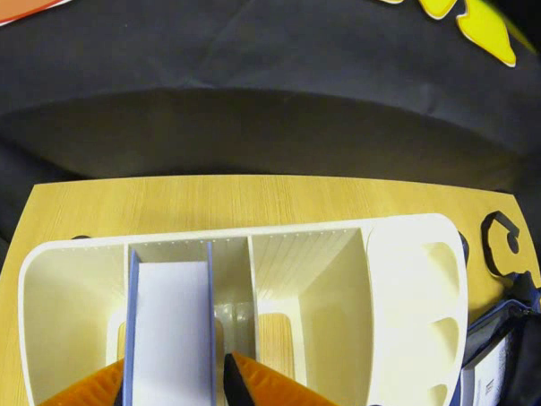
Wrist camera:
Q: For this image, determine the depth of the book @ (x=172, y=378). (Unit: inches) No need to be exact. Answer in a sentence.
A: Relative to the camera, the book @ (x=172, y=378) sits at a depth of 4 inches.
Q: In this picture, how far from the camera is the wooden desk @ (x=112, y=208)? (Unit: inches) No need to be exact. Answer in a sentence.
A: The camera sees the wooden desk @ (x=112, y=208) at a depth of 15 inches.
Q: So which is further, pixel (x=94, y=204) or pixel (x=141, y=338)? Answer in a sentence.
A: Looking at pixel (x=94, y=204) and pixel (x=141, y=338), the one further back is pixel (x=94, y=204).
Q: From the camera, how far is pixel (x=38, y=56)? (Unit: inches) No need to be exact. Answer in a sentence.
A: Pixel (x=38, y=56) has a depth from the camera of 7 inches.
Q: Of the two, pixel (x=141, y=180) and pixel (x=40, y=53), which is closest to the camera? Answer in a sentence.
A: In the comparison between pixel (x=141, y=180) and pixel (x=40, y=53), the closer to the camera is pixel (x=40, y=53).
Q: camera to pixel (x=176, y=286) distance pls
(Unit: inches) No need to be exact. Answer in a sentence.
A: The distance from the camera to pixel (x=176, y=286) is 5 inches.
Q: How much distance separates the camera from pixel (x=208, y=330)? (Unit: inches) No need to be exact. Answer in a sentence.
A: Pixel (x=208, y=330) appears at a camera distance of 4 inches.
